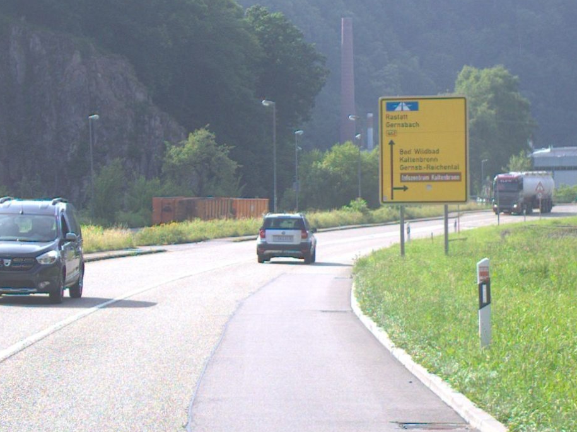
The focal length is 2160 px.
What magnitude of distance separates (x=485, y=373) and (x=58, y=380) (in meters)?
4.19

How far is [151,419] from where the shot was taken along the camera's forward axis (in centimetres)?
1672

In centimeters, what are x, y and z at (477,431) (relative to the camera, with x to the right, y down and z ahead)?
(142, 162, 1634)

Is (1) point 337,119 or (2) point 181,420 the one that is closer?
(2) point 181,420

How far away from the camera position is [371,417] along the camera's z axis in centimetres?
1731

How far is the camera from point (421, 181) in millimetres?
60831

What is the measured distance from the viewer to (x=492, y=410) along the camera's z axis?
17.1 m

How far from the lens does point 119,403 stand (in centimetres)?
1839

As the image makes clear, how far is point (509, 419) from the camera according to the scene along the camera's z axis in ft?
52.9

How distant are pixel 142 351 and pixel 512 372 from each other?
7.50 m

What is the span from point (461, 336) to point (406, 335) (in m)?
3.11

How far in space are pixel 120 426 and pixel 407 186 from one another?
147 feet

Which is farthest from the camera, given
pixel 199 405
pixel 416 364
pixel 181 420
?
pixel 416 364

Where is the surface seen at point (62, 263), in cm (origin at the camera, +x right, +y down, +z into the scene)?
(-393, 83, 3752)

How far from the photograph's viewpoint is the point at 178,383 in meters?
20.6

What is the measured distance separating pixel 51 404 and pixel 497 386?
3.72 meters

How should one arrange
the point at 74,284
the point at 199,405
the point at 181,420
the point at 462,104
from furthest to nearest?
1. the point at 462,104
2. the point at 74,284
3. the point at 199,405
4. the point at 181,420

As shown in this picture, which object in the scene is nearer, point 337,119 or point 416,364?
point 416,364

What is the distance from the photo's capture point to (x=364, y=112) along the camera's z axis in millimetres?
60931

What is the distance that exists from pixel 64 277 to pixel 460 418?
20828mm

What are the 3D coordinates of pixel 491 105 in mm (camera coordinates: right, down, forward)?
(5604, -3042, 60080)

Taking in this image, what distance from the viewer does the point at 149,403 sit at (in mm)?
18412

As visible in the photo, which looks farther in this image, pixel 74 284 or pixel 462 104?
pixel 462 104
